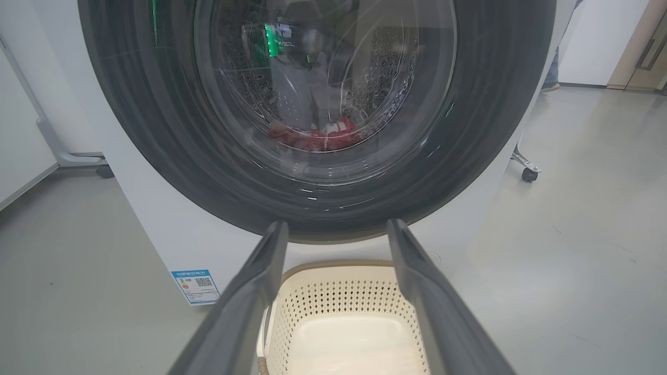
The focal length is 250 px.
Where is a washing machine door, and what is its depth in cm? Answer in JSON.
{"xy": [156, 130], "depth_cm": 26.0}
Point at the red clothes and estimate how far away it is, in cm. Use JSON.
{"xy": [325, 138], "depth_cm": 41.6}
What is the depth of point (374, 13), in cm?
28.6
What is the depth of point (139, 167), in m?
0.312
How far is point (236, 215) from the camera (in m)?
0.330
